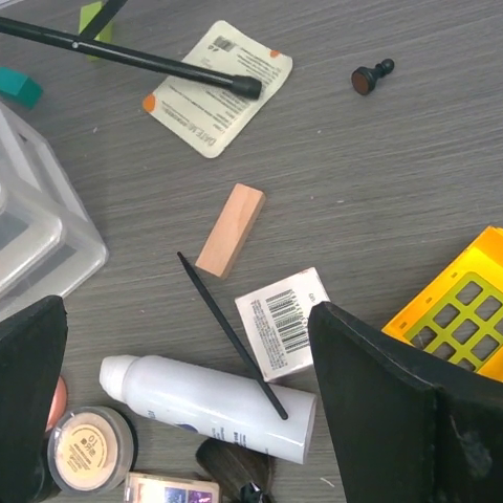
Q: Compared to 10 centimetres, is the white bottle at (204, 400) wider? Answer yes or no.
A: No
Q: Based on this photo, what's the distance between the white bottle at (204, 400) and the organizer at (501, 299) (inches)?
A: Approx. 8.0 inches
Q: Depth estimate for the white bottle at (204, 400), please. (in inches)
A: Approx. 11.7 inches
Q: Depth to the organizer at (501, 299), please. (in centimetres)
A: Approx. 28.8 centimetres
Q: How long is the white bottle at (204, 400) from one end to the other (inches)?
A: Approx. 6.0 inches
